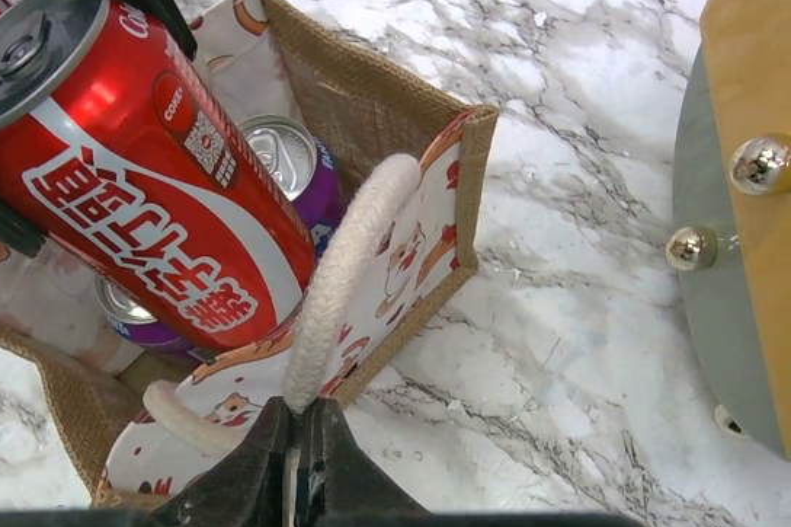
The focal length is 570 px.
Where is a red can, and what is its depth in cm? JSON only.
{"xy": [82, 115], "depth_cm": 13.0}
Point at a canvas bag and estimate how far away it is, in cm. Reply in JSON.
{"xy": [272, 61], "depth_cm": 29.1}
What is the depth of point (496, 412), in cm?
33.4
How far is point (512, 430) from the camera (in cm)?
33.0
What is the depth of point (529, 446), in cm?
32.5
